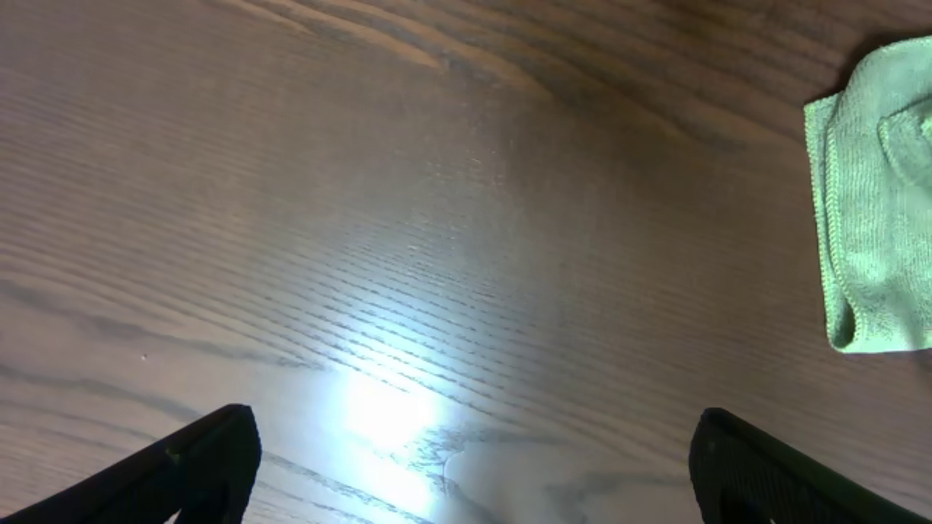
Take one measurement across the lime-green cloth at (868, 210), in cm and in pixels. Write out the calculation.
True size ≈ 14.9 cm
Edges: (868, 56), (868, 351)
Apparent size = 351 - 56 = 295 px
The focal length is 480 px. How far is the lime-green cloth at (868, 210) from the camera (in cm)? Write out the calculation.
Depth = focal length × true size / apparent size = 480 × 14.9 / 295 = 24.2 cm
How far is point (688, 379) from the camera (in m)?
0.265
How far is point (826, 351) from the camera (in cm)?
25.9
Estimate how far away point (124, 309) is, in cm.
27.9
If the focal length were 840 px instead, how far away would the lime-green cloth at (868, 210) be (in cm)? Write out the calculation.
Depth = focal length × true size / apparent size = 840 × 14.9 / 295 = 42.4 cm
